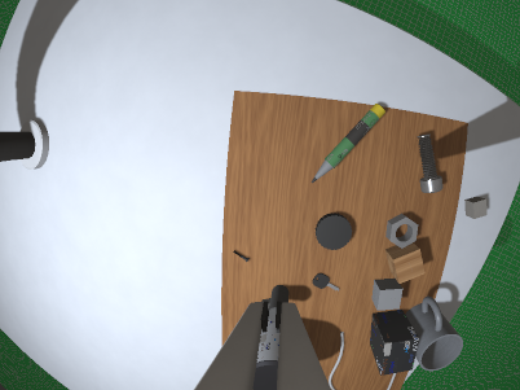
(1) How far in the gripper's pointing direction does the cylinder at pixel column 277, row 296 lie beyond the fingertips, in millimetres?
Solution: 212 mm
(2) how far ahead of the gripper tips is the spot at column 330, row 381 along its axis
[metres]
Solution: 0.238 m
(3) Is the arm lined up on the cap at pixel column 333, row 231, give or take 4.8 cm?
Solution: no
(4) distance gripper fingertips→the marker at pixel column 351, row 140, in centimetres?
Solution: 25.4 cm
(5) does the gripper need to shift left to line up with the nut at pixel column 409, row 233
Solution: no
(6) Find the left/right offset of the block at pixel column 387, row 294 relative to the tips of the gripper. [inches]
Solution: 5.5 in right
